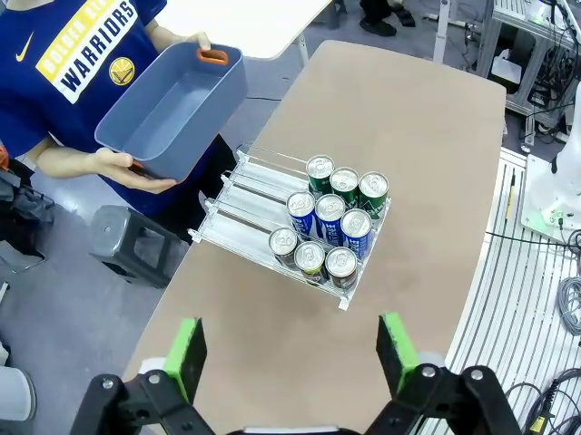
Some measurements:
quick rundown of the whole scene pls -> A brown tabletop holds a clear and white rack with green, blue and dark silver cans standing in rows. A person in a navy Warriors shirt is holding a blue-grey bin with orange at the handles beside the table. Black gripper arms with green pads show at the bottom, with a grey stool, cables and metal framing around the table.
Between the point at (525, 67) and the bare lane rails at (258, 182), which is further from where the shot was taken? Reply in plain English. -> I think the point at (525, 67).
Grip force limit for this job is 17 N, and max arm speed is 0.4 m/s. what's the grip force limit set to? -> 17 N
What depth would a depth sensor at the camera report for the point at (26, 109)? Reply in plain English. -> It's 443 millimetres away.
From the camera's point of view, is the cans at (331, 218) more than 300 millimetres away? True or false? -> True.
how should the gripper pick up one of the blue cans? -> Come in from above with the jaws open, close gently around the sides so it doesn't dent, and lift straight up clear of its neighbours.
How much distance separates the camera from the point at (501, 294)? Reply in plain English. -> 675 millimetres, roughly.
